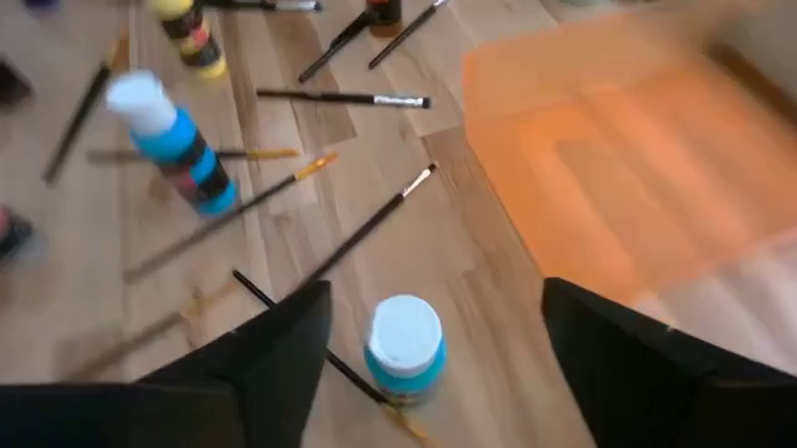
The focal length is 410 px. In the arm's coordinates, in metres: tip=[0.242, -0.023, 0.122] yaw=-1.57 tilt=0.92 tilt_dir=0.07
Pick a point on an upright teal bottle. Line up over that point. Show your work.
Upright teal bottle: pixel (406, 345)
Going straight down, the gripper lands at: (447, 333)
Error right in the picture ≈ -0.014 m
Error up in the picture ≈ -0.004 m
Picture right, in the arm's axes = (cos(yaw), sin(yaw)) = (cos(-1.57), sin(-1.57)) = (0.001, -1.000)
Picture up, in the arm's axes = (-sin(yaw), cos(yaw)) = (1.000, 0.001)
Move = error right · picture right + error up · picture up = -0.014 · (0.001, -1.000) + (-0.004) · (1.000, 0.001) = (-0.004, 0.014) m
New position = tip + move = (0.242, -0.023) + (-0.004, 0.014) = (0.238, -0.009) m
Distance to move = √((-0.004)² + 0.014²) = 0.015 m
Lined up before moving (within 0.02 m)? 0.015 < 0.02, so yes
